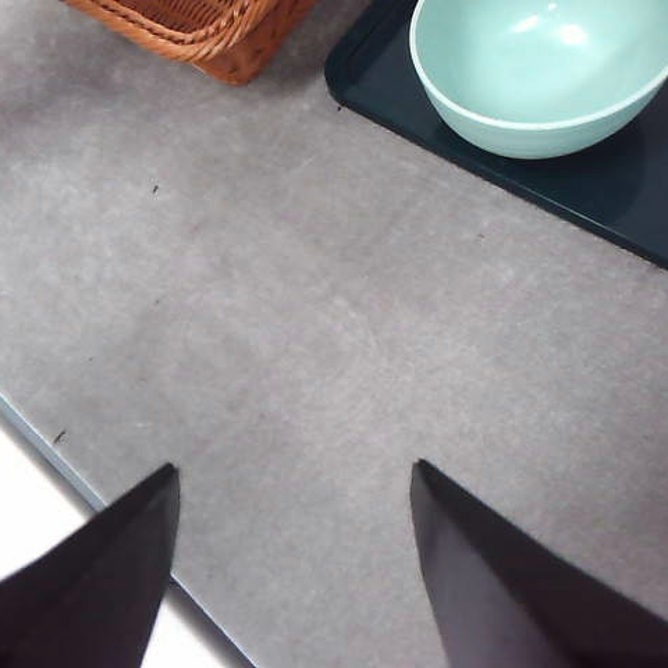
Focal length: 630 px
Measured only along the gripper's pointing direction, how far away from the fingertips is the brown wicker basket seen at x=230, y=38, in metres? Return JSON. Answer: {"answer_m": 0.261}
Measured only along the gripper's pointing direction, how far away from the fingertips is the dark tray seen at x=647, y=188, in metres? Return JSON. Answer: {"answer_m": 0.200}
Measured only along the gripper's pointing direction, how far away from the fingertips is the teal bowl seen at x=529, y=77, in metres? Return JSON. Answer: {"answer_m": 0.259}
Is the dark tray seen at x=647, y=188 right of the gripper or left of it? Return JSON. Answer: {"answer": "right"}
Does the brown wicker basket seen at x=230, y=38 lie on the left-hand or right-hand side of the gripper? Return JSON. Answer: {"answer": "left"}
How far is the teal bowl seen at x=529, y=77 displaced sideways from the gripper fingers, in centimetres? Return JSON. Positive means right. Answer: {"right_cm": 12.6}
